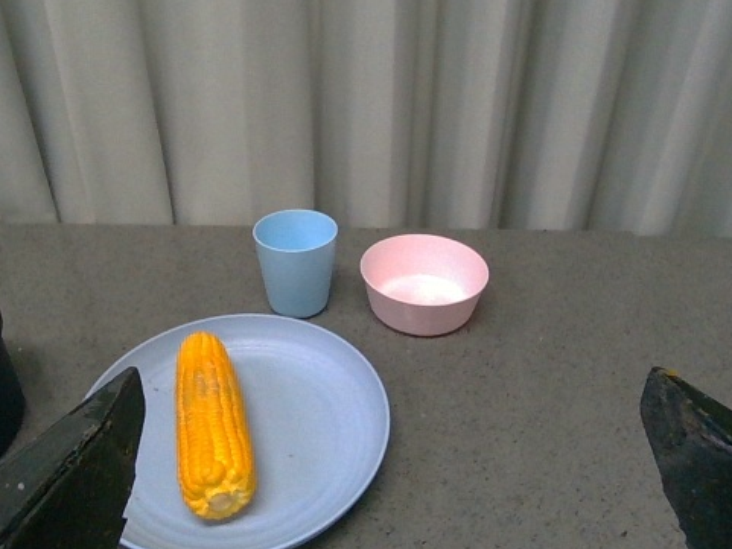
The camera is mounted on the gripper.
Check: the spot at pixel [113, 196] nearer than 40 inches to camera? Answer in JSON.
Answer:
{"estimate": true}
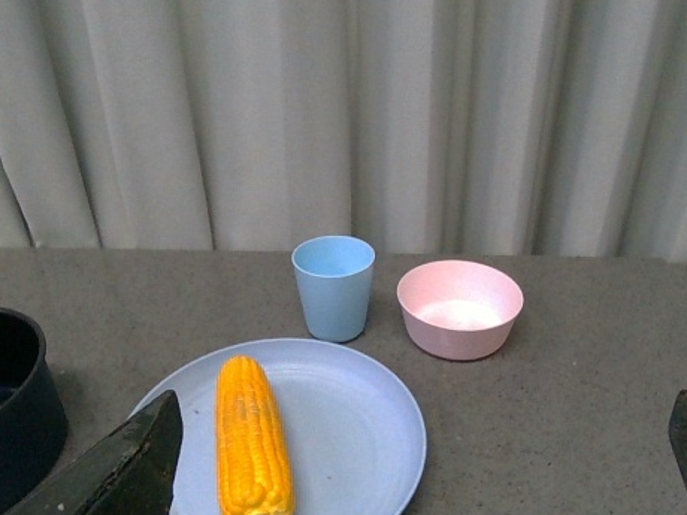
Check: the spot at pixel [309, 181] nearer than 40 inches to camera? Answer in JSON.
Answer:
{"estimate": true}
